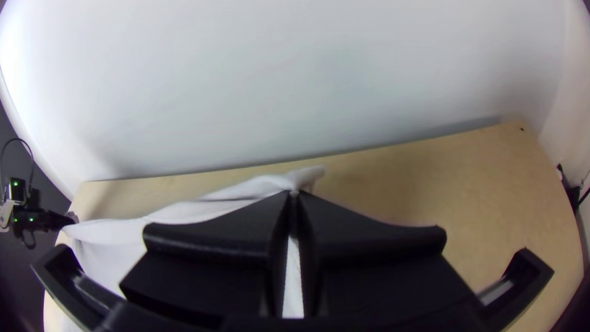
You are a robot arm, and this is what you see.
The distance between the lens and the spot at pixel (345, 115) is 0.266 m.
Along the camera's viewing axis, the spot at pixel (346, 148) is 0.307 m out.
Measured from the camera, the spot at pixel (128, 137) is 0.303 m away.
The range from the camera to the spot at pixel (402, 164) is 0.227 m.
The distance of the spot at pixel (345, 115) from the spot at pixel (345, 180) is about 0.087 m.
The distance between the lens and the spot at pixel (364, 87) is 0.233 m.
